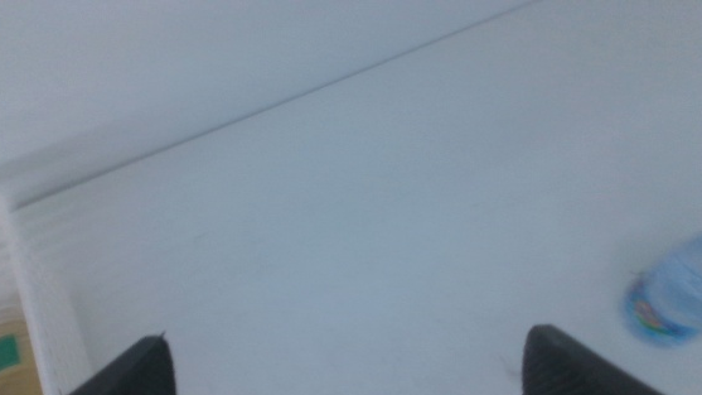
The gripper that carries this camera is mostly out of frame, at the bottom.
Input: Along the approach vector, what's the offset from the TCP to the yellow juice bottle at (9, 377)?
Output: 0.271m
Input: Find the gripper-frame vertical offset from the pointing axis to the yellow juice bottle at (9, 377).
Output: 0.193m down
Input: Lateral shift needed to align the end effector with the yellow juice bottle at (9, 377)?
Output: 0.249m left
